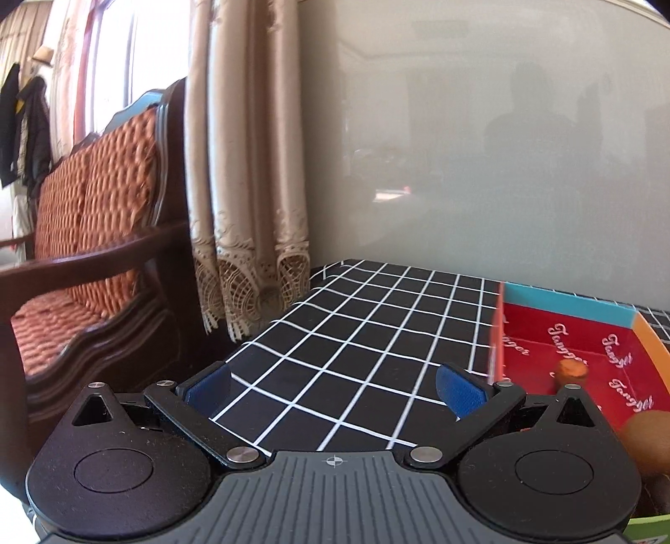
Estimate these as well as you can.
### What's the z-distance of the surface at (272,230) from the camera, in inches?
~21.2 inches

### quick q: the surface at (301,183) under 41 inches from the cam?
Yes

### Of the two, the surface at (235,201) and the surface at (104,151), which one is farther back?
The surface at (104,151)

